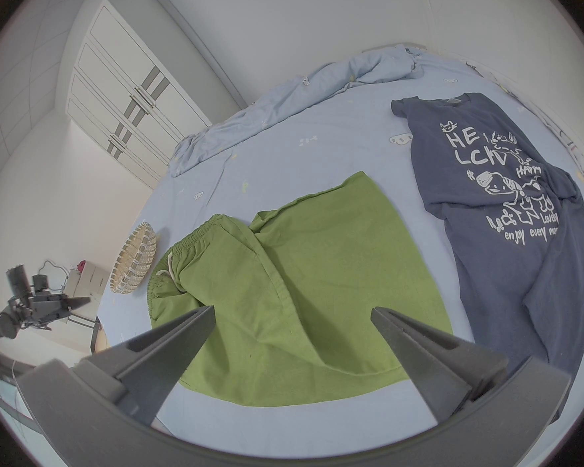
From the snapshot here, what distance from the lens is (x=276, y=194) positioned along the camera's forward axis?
1.126 ft

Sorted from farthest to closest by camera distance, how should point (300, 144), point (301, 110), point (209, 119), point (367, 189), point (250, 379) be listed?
point (209, 119) > point (301, 110) > point (300, 144) > point (367, 189) > point (250, 379)

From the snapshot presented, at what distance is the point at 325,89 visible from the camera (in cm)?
49.1

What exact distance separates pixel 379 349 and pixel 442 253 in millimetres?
127

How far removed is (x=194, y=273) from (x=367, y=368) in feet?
0.966

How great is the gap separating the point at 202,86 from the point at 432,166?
158.2 cm

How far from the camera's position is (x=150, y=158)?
1.397 metres

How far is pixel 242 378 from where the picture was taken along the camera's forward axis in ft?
0.588

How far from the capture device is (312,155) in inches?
14.23

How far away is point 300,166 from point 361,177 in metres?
0.151

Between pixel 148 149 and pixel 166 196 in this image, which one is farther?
pixel 148 149

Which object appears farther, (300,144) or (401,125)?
(300,144)

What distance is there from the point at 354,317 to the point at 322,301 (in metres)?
0.040

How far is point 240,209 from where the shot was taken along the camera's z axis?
14.74 inches

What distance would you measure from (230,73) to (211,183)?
53.94 inches

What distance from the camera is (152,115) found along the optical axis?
38.45 inches

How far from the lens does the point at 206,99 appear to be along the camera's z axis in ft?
3.348

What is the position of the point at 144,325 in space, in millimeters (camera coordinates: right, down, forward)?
(-385, 247, 333)

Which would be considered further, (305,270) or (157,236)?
(157,236)

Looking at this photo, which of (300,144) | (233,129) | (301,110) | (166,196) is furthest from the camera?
(166,196)

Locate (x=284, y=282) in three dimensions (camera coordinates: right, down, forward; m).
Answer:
(-0.010, 0.064, 0.225)

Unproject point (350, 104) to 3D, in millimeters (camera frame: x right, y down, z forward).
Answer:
(176, -379, 419)

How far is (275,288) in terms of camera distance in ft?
0.728
